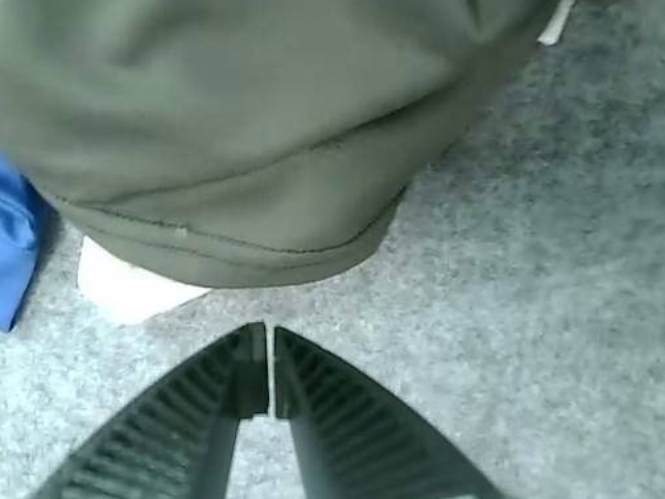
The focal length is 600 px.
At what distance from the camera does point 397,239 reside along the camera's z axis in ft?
0.61

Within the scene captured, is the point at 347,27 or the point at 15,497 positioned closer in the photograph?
the point at 347,27

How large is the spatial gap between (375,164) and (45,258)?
0.13 m

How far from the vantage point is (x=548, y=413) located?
0.626ft

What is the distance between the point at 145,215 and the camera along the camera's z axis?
0.17m

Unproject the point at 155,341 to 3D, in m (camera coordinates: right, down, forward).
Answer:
(-0.062, 0.032, 0.207)

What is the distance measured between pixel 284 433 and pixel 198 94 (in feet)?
0.39

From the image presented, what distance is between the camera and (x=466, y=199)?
0.598ft

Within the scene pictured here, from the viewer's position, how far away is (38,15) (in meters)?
0.14

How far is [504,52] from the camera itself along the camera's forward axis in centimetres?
14.5

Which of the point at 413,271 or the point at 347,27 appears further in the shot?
the point at 413,271

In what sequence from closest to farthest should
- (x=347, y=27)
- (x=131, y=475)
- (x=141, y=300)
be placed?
(x=131, y=475)
(x=347, y=27)
(x=141, y=300)

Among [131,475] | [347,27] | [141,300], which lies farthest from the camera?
[141,300]

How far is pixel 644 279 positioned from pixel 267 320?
11.4cm

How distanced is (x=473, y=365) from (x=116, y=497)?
0.432 ft

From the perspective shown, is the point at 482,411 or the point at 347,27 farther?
the point at 482,411

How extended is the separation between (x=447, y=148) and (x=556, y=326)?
0.06 m

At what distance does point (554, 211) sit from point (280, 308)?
89 mm

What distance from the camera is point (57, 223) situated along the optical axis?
0.20m

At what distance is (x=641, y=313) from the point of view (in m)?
0.18

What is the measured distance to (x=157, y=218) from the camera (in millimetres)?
171

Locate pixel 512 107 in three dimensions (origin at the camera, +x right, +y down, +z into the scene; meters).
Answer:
(0.052, -0.041, 0.176)

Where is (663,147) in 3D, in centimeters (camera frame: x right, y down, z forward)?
(9.1, -2.8, 17.2)
